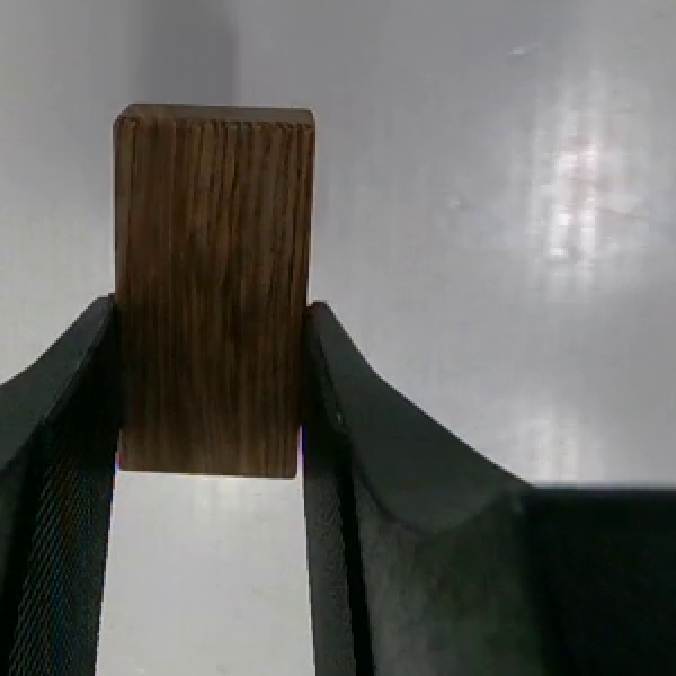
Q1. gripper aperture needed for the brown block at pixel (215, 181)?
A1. about 2.9cm

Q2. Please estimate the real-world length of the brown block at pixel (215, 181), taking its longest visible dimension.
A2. about 5.8cm

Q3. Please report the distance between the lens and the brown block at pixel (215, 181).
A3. about 13.2cm

